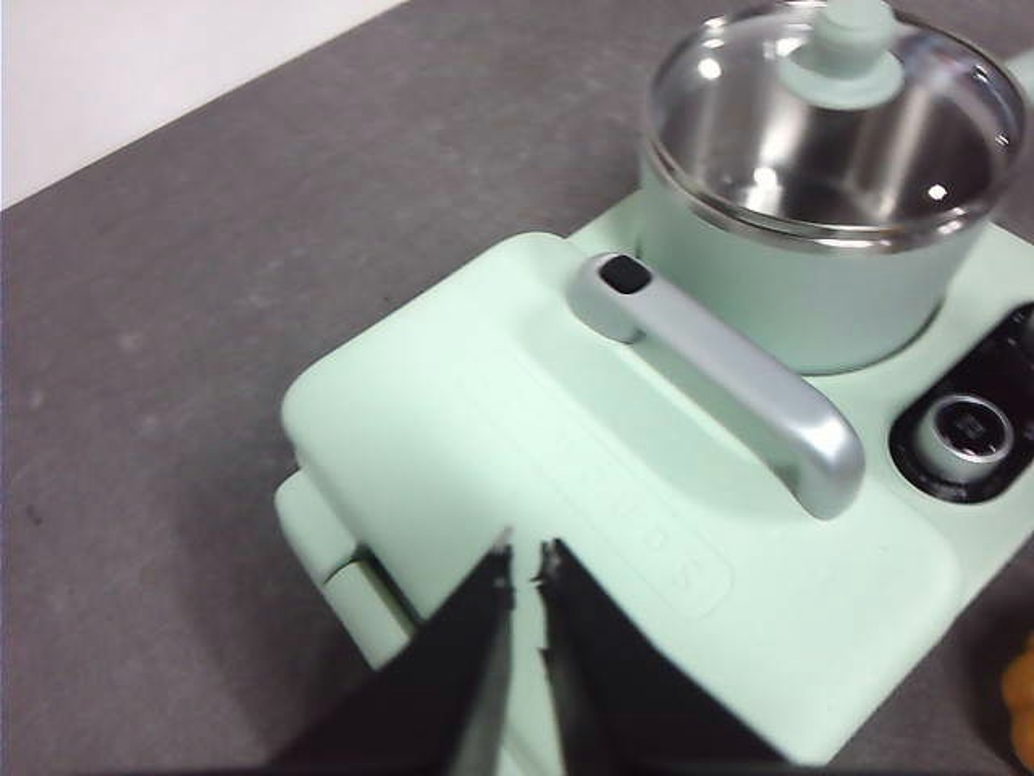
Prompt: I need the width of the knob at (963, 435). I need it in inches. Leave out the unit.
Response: 1.5

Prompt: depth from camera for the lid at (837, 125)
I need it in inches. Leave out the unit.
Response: 11.9

